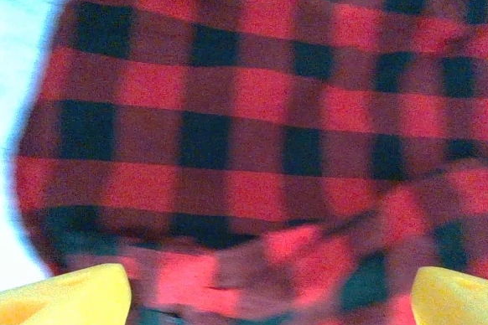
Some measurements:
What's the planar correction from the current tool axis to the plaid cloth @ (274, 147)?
To line the gripper up with the plaid cloth @ (274, 147) in its own frame, it should move 0.2 cm to the right and 3.1 cm down.
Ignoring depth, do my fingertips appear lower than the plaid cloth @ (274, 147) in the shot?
Yes.
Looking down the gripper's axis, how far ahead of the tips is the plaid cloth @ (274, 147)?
The gripper's remaining advance to be level with the plaid cloth @ (274, 147) is 16.8 cm.
